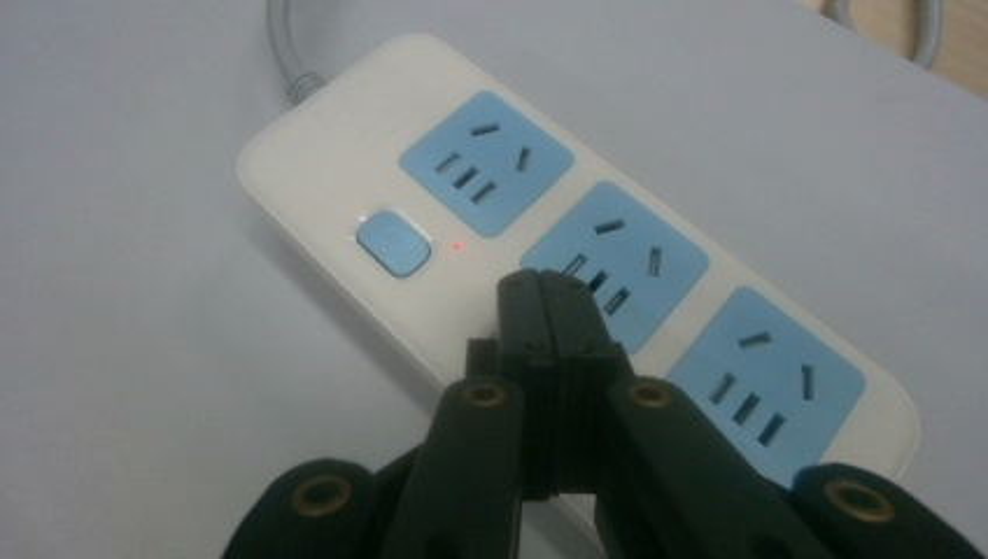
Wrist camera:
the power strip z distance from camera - 12.8 cm
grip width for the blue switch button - 1.1 cm
